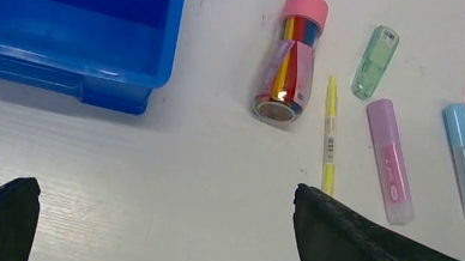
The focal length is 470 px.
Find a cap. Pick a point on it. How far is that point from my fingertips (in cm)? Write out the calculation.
Where the fingertips would meet: pixel (163, 192), depth ≈ 14.9 cm
Cap: pixel (303, 4), depth ≈ 43.0 cm
Forward = object depth - fingertip depth = 43.0 - 14.9 = 28.1 cm
Right of the fingertips ≈ 11.7 cm
Down from the fingertips ≈ -14.1 cm
Total distance = sqrt(forward^2 + right^2 + down^2) = sqrt(28.1^2 + 11.7^2 + (-14.1)^2) = 33.5 cm
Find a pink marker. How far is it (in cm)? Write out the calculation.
Position in the image: (386, 138)
Edges: (378, 101), (402, 224)
Size in pixels = sqrt((402 - 378)^2 + (224 - 101)^2) = 125 px
True size ≈ 11.8 cm
Distance from the camera = focal length * true size / size in pixels = 470 * 11.8 / 125 = 44.4 cm
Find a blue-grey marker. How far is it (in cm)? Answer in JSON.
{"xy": [458, 117], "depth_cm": 46.9}
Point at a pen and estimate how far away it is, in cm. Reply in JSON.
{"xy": [330, 132], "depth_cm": 44.2}
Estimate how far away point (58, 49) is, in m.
0.398
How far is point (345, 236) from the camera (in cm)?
10.1
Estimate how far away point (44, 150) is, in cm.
38.0
